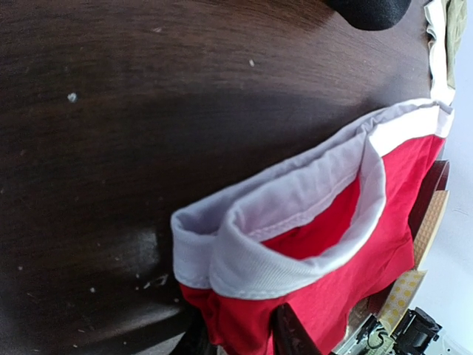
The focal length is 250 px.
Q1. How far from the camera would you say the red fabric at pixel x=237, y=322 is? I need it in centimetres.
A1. ~7.0 cm

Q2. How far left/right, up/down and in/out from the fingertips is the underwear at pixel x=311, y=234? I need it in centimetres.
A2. Right: 2.7 cm, up: 2.7 cm, forward: 1.8 cm

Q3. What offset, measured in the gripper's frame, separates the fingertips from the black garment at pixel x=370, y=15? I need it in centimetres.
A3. Right: 4.2 cm, up: 11.2 cm, forward: 2.0 cm

